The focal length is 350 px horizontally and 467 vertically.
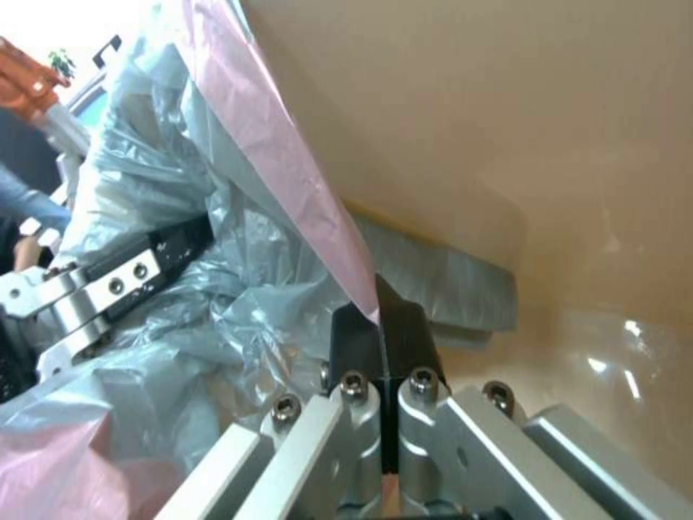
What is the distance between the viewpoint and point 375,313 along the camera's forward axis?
11.6 cm

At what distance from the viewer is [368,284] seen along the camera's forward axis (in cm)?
11.7
